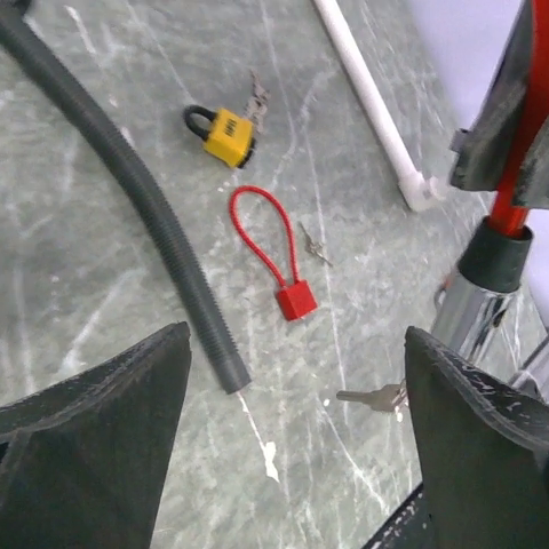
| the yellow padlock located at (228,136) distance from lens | 456 millimeters |
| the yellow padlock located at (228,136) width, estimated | 45 millimeters |
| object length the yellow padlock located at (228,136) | 70 millimeters |
